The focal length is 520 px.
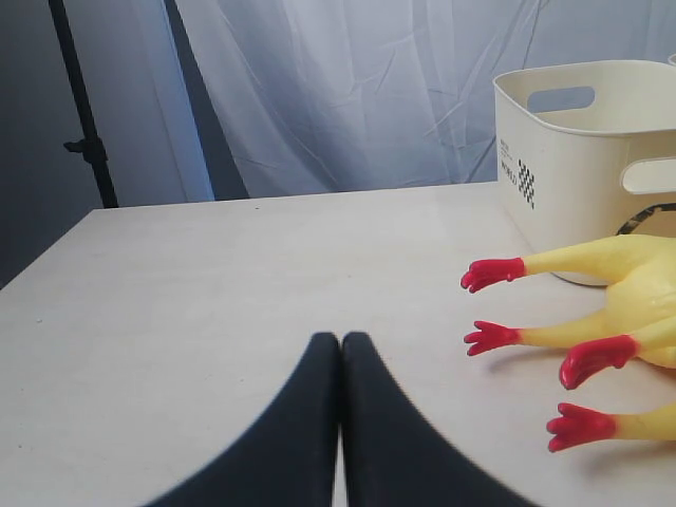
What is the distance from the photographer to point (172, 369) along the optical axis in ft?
1.379

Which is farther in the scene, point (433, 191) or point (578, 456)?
point (433, 191)

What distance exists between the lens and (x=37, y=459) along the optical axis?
35.5 centimetres

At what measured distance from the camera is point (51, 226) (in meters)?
1.017

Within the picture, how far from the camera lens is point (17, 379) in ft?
1.415

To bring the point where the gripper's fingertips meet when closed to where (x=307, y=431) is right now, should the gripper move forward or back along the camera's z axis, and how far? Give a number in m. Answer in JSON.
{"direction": "back", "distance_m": 0.043}

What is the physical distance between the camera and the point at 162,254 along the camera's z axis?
60.1cm

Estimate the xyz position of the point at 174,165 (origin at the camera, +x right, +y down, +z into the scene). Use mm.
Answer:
(-346, -139, 1116)

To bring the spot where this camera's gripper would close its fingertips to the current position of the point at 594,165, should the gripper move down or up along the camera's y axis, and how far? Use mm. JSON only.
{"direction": "up", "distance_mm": 81}

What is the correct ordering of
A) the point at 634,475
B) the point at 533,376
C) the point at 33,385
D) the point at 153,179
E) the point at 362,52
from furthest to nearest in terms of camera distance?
1. the point at 153,179
2. the point at 362,52
3. the point at 33,385
4. the point at 533,376
5. the point at 634,475

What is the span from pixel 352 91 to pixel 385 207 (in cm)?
25.6

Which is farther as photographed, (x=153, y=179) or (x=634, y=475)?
(x=153, y=179)

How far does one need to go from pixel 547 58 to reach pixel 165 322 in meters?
0.618

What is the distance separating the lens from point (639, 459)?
305 mm

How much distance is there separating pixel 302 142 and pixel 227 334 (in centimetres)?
52.4

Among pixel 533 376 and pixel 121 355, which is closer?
pixel 533 376

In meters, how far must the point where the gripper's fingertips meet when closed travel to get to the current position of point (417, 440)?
0.047

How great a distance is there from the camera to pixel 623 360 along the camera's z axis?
27.1 centimetres

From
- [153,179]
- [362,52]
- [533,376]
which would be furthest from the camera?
[153,179]

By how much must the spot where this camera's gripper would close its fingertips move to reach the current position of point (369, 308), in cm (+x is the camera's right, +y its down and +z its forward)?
(2.7, 3.8, 34.2)

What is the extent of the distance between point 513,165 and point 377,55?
33.6 cm

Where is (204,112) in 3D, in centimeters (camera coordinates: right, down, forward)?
(-24.5, -21.8, 96.6)

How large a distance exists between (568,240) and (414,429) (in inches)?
15.96

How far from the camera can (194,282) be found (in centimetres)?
53.6

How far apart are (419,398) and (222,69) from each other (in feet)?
2.306

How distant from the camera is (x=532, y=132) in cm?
44.7

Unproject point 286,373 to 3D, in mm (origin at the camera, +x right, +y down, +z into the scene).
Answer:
(-38, 110, 401)
